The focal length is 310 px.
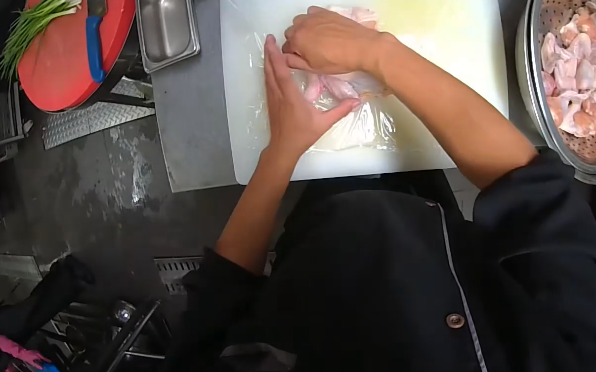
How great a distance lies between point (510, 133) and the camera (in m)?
0.23

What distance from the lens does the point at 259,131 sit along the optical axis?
19.52 inches

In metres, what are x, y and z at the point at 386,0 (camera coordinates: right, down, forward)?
(0.137, -0.308, 0.418)

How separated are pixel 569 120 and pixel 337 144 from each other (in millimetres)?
487

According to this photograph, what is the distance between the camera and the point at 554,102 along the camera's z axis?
15.36 inches

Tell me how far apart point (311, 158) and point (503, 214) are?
319 millimetres

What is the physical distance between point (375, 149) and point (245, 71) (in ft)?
0.82

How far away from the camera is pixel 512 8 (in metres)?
0.41

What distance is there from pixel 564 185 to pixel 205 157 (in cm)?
52.2

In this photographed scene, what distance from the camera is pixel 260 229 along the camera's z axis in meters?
0.41

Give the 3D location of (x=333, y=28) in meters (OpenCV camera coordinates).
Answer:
(0.038, -0.187, 0.326)

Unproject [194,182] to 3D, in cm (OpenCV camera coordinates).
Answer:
(-19.4, -0.7, 54.6)

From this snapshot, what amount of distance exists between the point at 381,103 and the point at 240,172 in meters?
0.26

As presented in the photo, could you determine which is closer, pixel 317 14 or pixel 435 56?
pixel 317 14

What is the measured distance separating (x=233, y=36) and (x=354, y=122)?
249 millimetres

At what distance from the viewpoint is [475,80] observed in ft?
1.44

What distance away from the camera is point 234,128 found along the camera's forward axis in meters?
0.50

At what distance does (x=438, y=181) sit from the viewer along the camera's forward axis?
509 millimetres

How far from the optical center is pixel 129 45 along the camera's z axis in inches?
19.37
